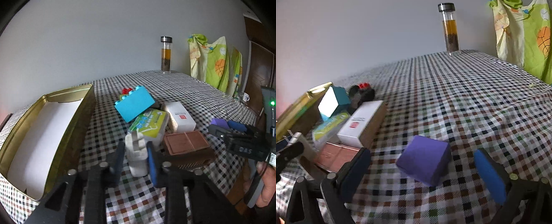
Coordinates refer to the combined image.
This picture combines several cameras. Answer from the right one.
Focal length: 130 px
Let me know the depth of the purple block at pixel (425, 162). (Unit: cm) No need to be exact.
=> 10
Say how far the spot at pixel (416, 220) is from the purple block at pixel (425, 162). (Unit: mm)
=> 51
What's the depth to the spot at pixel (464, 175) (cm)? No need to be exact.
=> 9
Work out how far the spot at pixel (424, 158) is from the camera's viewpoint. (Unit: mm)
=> 102
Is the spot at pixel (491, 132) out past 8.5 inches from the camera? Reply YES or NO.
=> NO.
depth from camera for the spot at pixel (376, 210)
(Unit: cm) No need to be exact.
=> 8
